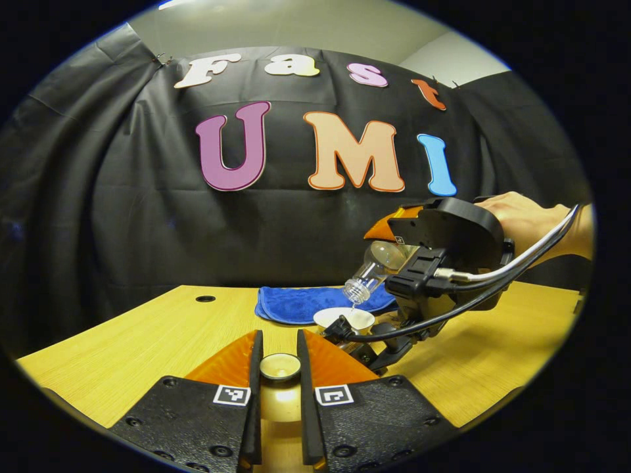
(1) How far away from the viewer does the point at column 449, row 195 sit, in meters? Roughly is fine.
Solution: ~0.72 m.
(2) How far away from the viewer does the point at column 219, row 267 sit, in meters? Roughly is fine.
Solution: ~0.58 m.
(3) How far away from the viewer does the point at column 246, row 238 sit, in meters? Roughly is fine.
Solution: ~0.59 m.
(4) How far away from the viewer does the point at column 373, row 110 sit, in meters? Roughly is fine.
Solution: ~0.67 m.
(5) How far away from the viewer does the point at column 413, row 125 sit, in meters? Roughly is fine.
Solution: ~0.71 m.
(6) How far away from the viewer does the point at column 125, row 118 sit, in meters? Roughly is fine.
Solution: ~0.40 m.
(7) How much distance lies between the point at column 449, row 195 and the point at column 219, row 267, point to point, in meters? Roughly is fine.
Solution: ~0.90 m.
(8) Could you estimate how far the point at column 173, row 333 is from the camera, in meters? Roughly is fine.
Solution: ~0.25 m.
